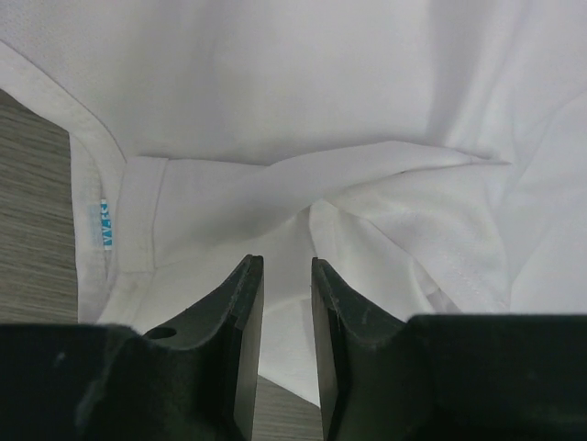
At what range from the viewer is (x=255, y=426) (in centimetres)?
21.5

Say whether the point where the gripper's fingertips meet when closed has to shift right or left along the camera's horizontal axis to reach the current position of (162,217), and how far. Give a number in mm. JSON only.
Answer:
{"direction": "left", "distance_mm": 53}

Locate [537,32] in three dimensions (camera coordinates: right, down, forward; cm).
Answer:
(11.5, -8.9, 16.8)

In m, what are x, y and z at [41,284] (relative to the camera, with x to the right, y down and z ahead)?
(-0.118, 0.029, 0.166)

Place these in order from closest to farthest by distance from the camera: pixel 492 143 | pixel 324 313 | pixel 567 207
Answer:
pixel 324 313 → pixel 492 143 → pixel 567 207

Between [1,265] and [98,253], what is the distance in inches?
1.65

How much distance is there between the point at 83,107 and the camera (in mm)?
137

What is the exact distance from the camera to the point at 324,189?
161 millimetres

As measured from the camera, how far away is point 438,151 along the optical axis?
0.528 ft

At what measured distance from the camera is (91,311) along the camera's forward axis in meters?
0.170

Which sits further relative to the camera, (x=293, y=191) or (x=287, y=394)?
(x=287, y=394)

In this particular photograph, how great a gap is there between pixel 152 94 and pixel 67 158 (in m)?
0.051

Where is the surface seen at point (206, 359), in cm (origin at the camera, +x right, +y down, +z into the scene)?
(-1.3, 2.0, 5.2)

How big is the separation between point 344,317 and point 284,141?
0.325ft

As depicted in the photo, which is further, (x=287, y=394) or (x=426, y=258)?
(x=287, y=394)

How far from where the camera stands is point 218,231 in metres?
0.165

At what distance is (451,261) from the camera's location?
0.530 ft

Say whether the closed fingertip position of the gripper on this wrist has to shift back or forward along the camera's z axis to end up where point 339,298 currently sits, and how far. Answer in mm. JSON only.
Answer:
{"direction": "back", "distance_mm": 52}

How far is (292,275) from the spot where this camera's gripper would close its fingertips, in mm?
35

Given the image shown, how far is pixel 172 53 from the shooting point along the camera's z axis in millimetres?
141

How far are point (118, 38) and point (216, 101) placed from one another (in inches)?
1.64

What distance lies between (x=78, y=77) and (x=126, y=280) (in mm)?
87

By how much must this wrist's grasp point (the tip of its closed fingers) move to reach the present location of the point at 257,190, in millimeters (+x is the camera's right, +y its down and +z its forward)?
(-13, -32, 9)

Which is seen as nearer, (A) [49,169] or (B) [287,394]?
(A) [49,169]

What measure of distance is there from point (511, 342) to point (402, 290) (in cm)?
14.6

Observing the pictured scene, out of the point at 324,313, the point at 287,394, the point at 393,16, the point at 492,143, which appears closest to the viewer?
the point at 324,313

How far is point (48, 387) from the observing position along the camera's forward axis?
3.0cm
